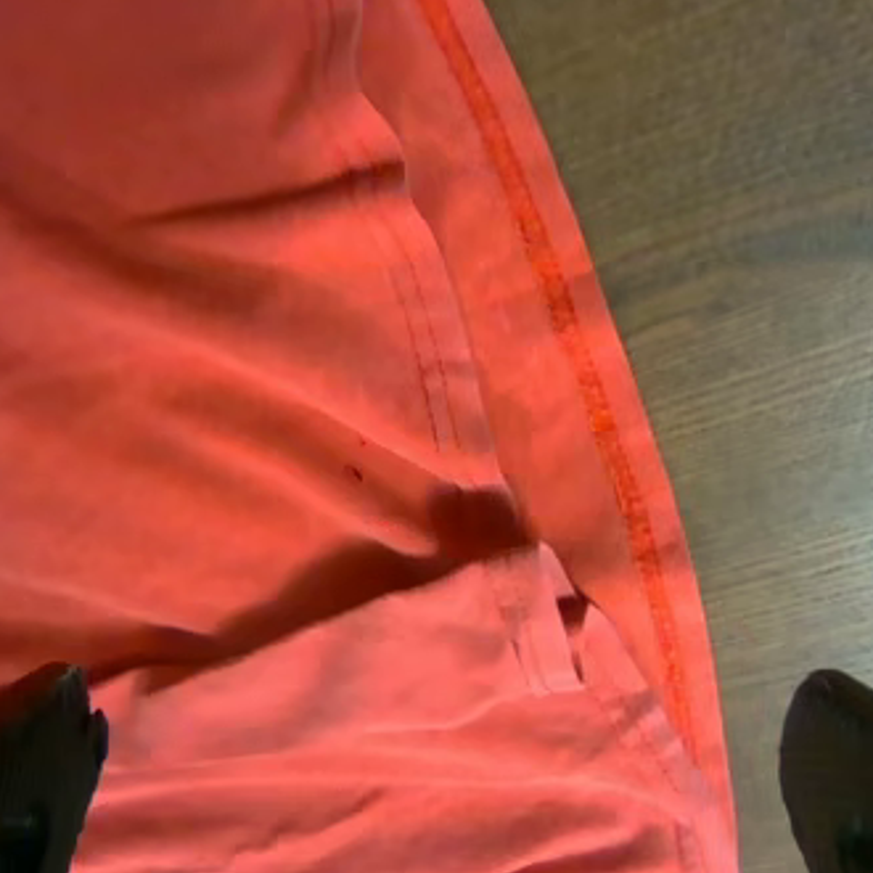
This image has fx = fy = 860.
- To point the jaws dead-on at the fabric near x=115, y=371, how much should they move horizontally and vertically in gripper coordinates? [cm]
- left by 9.7 cm and down by 2.8 cm
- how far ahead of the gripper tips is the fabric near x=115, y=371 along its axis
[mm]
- around 162 mm
